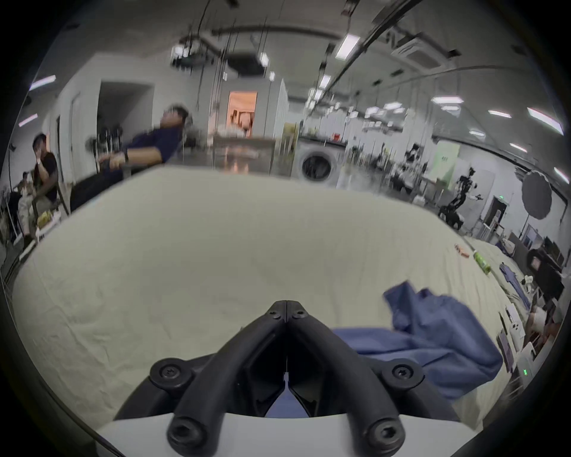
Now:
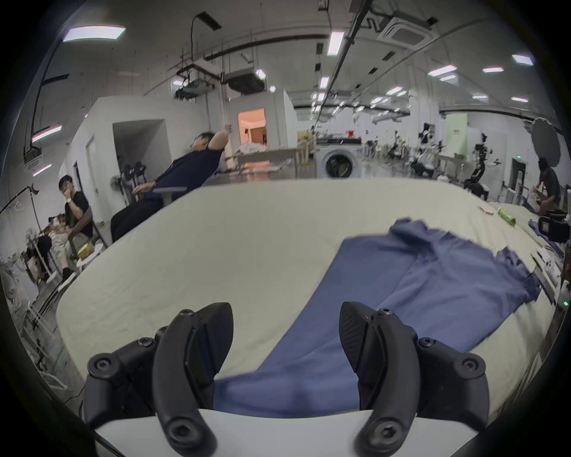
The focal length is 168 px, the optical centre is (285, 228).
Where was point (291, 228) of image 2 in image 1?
[229, 246]
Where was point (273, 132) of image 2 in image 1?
[260, 119]
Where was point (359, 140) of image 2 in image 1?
[343, 145]
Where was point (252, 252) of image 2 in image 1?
[174, 274]
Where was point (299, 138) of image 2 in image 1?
[285, 129]
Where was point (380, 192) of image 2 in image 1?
[351, 211]
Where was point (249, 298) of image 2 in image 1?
[155, 339]
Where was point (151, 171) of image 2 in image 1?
[127, 137]
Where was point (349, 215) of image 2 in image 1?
[305, 239]
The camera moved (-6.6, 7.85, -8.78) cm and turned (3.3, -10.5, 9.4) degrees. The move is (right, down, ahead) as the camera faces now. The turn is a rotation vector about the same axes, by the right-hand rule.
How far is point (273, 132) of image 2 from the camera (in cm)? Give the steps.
Match in image 1: (260, 119)
Lens distortion: too large to triangulate
Depth ≈ 606.3 cm
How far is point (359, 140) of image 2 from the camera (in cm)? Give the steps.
Match in image 1: (343, 145)
Lens distortion: too large to triangulate
Depth ≈ 175.0 cm
